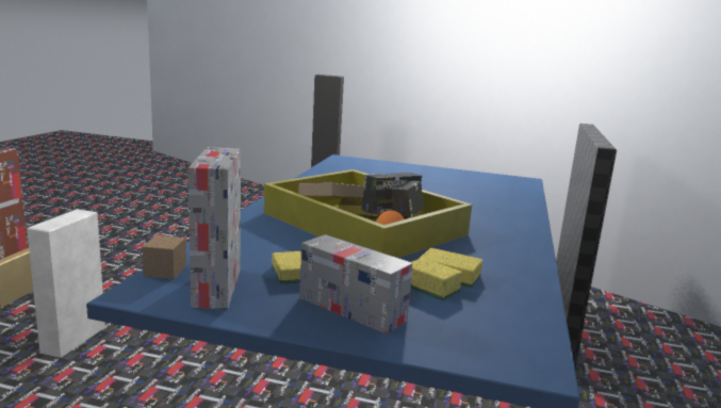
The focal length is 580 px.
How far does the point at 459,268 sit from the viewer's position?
3.553 ft

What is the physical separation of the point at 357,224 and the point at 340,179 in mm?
394

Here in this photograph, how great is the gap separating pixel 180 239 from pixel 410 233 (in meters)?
0.457

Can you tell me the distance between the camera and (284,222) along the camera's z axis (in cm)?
138.3

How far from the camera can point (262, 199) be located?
1551 mm

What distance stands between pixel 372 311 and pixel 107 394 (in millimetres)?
1523

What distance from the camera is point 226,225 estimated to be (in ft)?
2.963

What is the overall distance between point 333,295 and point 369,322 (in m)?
0.076

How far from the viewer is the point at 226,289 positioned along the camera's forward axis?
3.062 ft

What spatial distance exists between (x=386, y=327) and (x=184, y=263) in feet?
1.384

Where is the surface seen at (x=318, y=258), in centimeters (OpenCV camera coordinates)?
(-6.8, 8.9, 95.2)

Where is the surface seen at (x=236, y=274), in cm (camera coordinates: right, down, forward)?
(-22.2, 12.6, 104.7)

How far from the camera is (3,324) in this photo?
244.1 cm

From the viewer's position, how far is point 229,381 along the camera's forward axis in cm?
214.6

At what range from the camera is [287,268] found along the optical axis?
1.045 m

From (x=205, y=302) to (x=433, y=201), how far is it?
2.184ft

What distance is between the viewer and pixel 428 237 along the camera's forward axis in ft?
4.149

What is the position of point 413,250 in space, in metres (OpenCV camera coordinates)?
(0.113, 0.100, 1.238)
